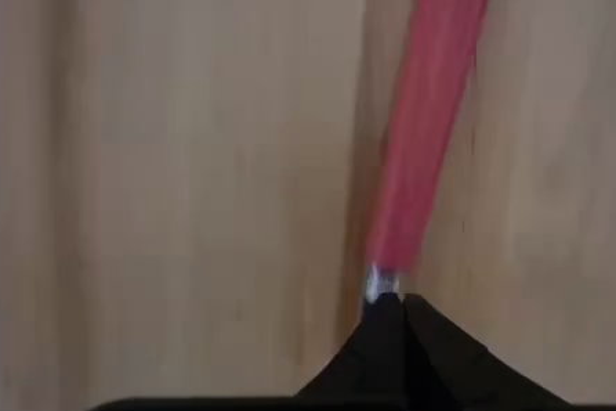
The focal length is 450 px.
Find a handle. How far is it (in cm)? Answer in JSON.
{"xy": [416, 154], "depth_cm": 11.7}
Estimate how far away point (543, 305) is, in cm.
13.4
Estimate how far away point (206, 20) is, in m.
0.115
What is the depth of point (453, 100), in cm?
11.6
